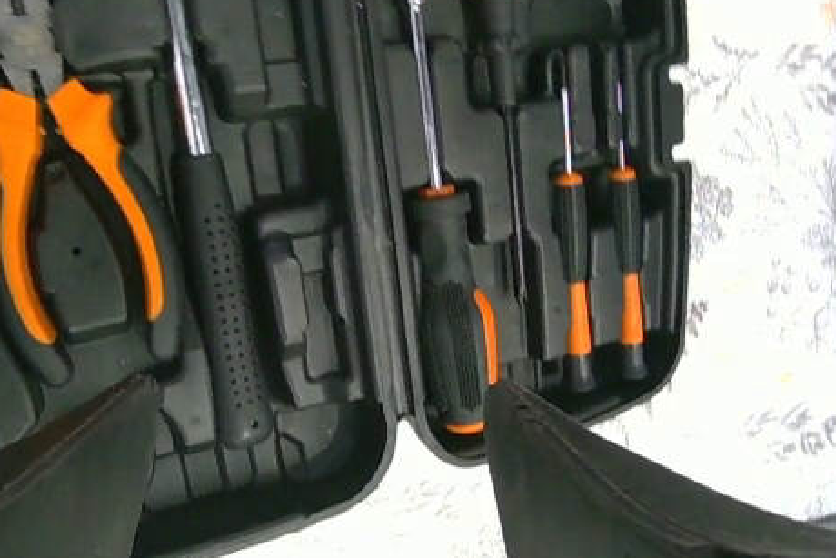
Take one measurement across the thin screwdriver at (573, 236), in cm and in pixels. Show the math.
Real size ≈ 13.2 cm
Edges: (565, 82), (581, 391)
Size in the image = √((581 − 565)² + (391 − 82)²) = 309 px
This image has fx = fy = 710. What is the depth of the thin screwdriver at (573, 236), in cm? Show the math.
Distance from the camera = focal length × real size / size in the image = 710 × 13.2 / 309 = 30.3 cm
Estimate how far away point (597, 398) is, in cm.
31.8
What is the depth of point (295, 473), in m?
0.28
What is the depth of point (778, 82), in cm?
36.4
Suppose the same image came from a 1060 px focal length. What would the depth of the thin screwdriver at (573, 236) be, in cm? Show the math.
Distance from the camera = focal length × real size / size in the image = 1060 × 13.2 / 309 = 45.3 cm
